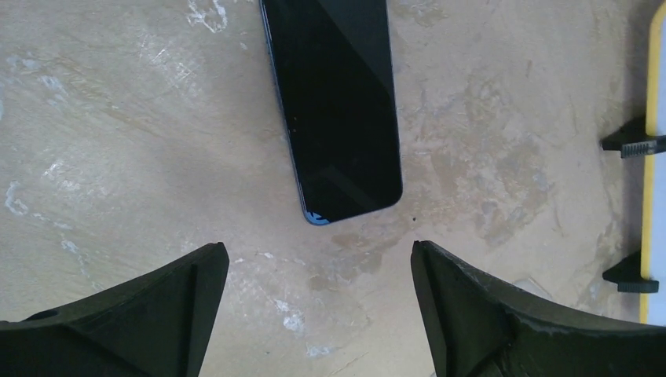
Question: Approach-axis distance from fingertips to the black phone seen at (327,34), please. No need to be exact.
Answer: 0.11 meters

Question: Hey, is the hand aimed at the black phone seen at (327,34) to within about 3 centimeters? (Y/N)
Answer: N

